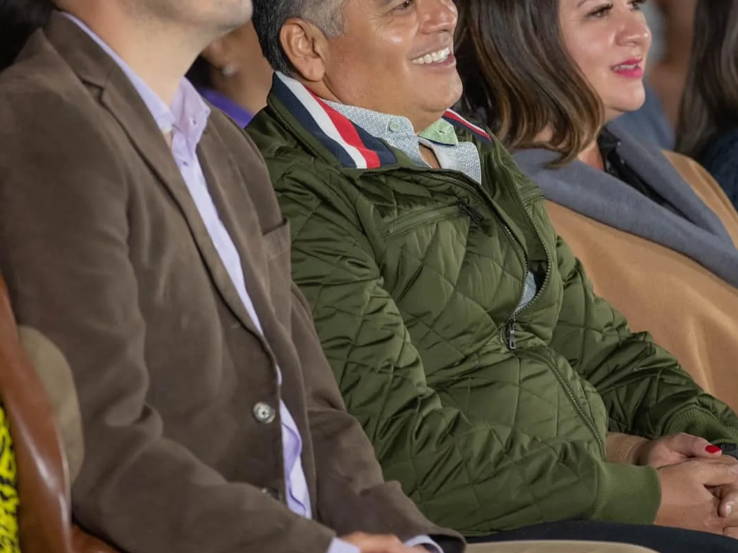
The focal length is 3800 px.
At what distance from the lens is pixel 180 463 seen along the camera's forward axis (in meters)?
4.45

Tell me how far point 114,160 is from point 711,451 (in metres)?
1.52

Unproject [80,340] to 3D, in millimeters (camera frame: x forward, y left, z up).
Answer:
(4427, 336, -75)

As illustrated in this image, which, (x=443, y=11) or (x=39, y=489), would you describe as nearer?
(x=39, y=489)

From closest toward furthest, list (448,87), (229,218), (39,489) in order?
(39,489) < (229,218) < (448,87)

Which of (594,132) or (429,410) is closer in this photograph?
(429,410)

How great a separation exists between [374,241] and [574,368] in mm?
868

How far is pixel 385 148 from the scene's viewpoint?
19.0ft

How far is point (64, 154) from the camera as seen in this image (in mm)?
4607

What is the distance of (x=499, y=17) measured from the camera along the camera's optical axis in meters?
6.75

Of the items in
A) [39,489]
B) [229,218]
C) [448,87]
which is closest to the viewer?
[39,489]

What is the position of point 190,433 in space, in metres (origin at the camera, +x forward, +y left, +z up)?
(4.72, 0.22, -0.20)

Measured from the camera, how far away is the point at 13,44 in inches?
256

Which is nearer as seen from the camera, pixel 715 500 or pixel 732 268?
pixel 715 500

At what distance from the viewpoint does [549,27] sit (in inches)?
264

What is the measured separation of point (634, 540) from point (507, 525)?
8.0 inches

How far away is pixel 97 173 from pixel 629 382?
1939 millimetres

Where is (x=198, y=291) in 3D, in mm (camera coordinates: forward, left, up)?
(4765, 214, -19)

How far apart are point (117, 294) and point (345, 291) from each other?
0.99m

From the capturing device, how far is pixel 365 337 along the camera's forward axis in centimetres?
540

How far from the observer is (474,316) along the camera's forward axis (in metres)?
5.74

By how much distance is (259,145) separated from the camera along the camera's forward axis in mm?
5765

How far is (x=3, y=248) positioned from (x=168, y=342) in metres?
0.25
